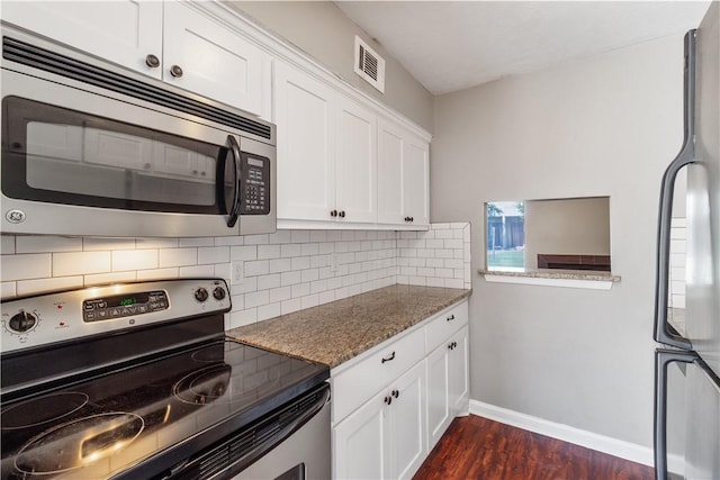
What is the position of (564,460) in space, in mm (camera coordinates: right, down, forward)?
(1201, 1297, 2025)

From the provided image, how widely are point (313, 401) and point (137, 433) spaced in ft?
1.54

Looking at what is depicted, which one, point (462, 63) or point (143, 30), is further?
point (462, 63)

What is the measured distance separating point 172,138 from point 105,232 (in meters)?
0.32

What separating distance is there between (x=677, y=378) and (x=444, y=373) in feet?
4.09

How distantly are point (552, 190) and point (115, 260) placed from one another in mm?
2376

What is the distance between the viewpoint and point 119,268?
118cm

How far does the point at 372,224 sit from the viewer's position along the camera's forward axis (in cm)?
197

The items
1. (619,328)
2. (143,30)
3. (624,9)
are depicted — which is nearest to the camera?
(143,30)

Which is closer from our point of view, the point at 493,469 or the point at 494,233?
the point at 493,469

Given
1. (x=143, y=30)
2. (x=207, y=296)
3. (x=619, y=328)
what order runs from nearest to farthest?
(x=143, y=30)
(x=207, y=296)
(x=619, y=328)

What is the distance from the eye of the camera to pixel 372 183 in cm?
196

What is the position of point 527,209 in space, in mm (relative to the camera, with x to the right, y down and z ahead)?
(1219, -222, 2514)

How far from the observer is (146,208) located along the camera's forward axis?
908 mm

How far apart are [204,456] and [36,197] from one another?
0.66 metres

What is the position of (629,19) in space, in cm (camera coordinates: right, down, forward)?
(140, -114, 179)

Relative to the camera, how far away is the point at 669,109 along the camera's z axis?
1898mm

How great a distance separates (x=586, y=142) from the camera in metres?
2.13

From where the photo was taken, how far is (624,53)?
2.02m

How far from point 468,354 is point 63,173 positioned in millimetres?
2493

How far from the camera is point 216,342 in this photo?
4.55 ft

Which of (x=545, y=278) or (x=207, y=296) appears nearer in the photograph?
(x=207, y=296)

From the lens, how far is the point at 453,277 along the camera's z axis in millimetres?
2580
